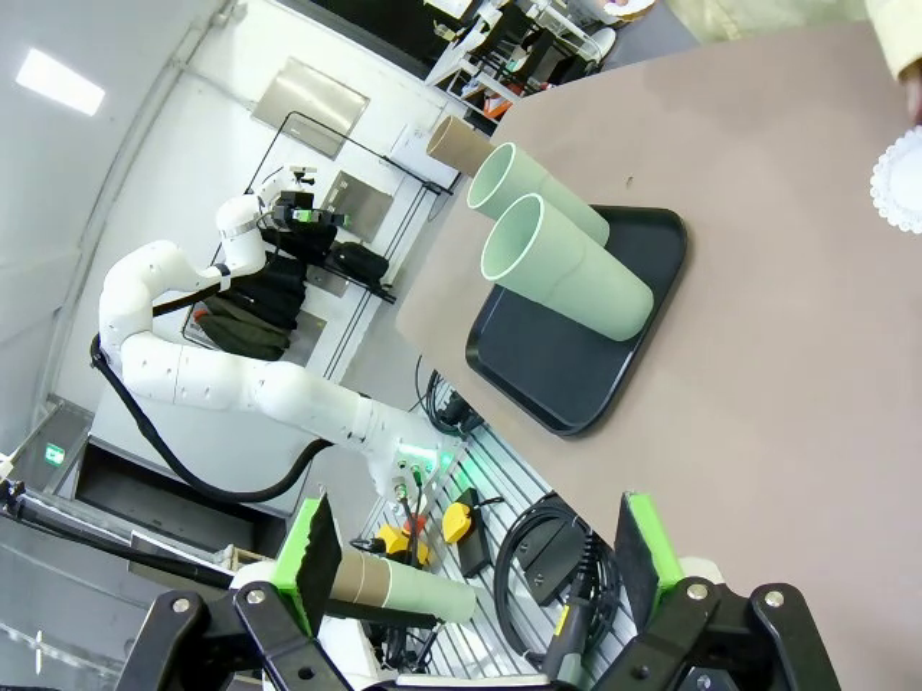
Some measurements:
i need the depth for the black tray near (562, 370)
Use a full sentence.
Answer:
Along the camera's viewing axis, the black tray near (562, 370) is 578 mm out.
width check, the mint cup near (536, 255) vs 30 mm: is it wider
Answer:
Yes
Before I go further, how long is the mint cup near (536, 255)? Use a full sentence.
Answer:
The length of the mint cup near (536, 255) is about 172 mm.
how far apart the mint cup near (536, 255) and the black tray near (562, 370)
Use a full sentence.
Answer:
A string stretched from the mint cup near (536, 255) to the black tray near (562, 370) would measure 193 mm.
